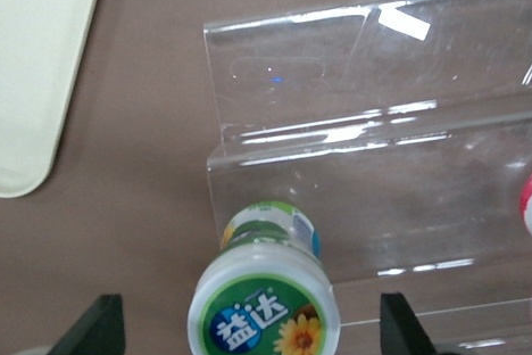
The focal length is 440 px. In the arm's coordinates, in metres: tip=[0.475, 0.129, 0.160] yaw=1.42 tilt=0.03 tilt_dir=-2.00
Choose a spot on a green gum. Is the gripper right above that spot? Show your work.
Green gum: pixel (262, 325)
Spot straight below the gripper: (256, 298)
Gap right in the picture ≈ 0.002 m
Gap up in the picture ≈ -0.010 m
Picture right, in the arm's axes = (cos(yaw), sin(yaw)) = (cos(1.42), sin(1.42)) = (0.150, 0.989)
Picture up, in the arm's axes = (-sin(yaw), cos(yaw)) = (-0.989, 0.150)
Move = gap right × picture right + gap up × picture up = 0.002 × (0.150, 0.989) + (-0.010) × (-0.989, 0.150) = (0.010, 0.000) m
New position = tip + move = (0.475, 0.129) + (0.010, 0.000) = (0.485, 0.129) m
Distance to move = √(0.010² + 0.000²) = 0.010 m
Lined up (within 0.02 m)? 0.010 < 0.02, so yes
